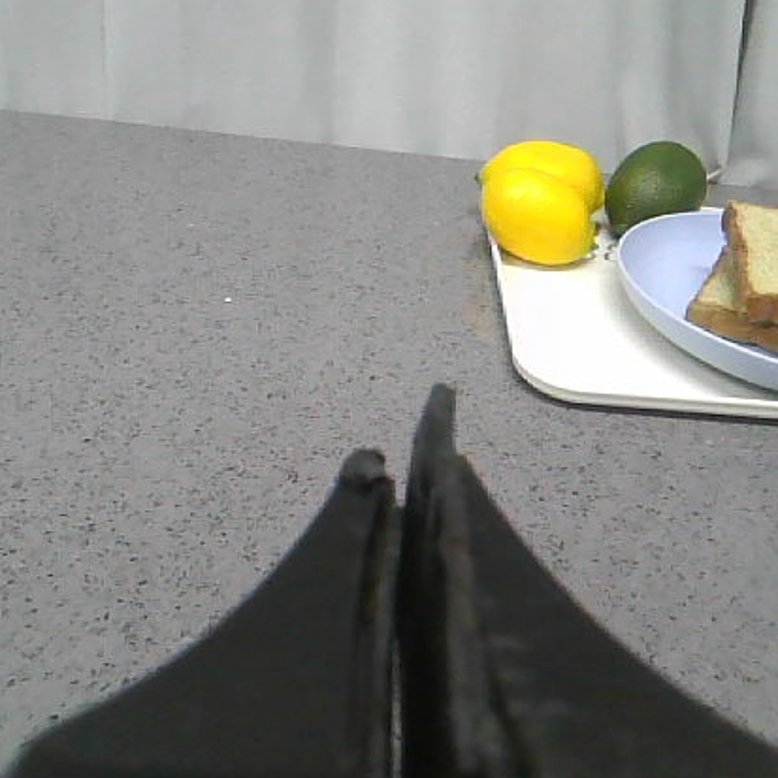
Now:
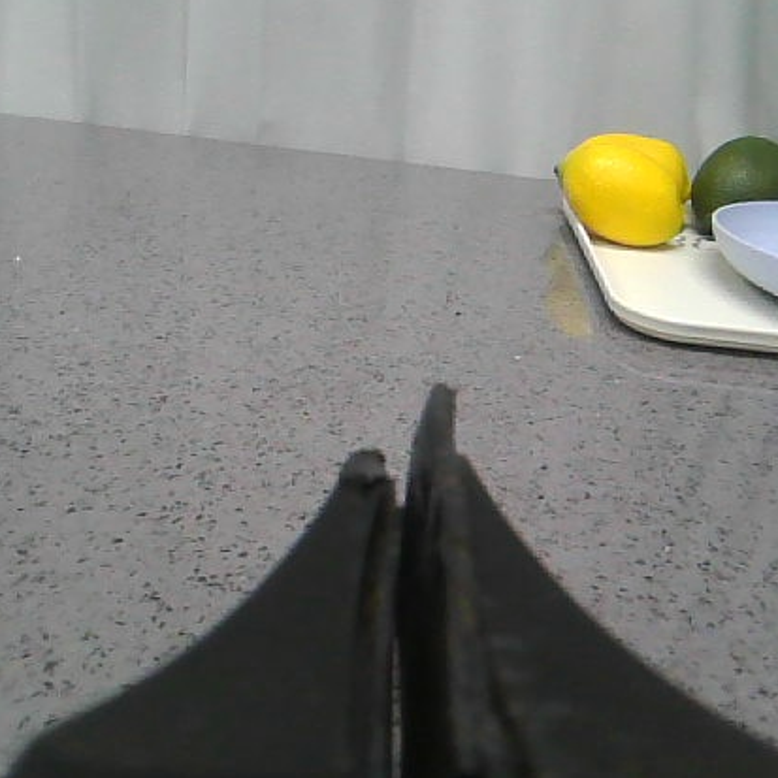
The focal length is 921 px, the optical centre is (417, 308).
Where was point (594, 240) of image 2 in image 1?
[509, 260]
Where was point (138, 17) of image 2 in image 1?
[52, 2]
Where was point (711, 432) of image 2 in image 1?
[588, 522]
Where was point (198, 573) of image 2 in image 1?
hidden
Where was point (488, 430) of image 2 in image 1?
hidden
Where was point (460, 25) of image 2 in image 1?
[384, 10]
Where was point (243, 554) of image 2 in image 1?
hidden
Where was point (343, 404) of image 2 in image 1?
[258, 513]
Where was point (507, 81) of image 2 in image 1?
[433, 66]
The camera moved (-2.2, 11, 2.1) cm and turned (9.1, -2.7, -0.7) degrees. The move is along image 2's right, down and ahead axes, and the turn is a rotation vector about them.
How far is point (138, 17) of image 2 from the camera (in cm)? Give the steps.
Match in image 1: (52, 2)
Lens distortion: small
With the camera's turn undone = (52, 2) rotated by (-9.1, 2.7, 0.7) degrees = (117, 157)
Shift in y = 157 - 17 = 140 px
Pixels from centre = 157 - 308 = -151 px
Depth = (focal length · move down - pixels from centre · move ahead) / shift = (921 · 11 - (-151) · 2.1) / 140 = (10131 - (-317.1)) / 140 = 10448.1 / 140 = 74.6 cm
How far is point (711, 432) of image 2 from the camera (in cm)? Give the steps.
Match in image 1: (588, 522)
Lens distortion: small
With the camera's turn undone = (588, 522) rotated by (-9.1, 2.7, 0.7) degrees = (640, 689)
Shift in y = 689 - 432 = 257 px
Pixels from centre = 689 - 308 = 381 px
Depth = (focal length · move down - pixels from centre · move ahead) / shift = (921 · 11 - 381 · 2.1) / 257 = (10131 - 800.1) / 257 = 9330.9 / 257 = 36.3 cm
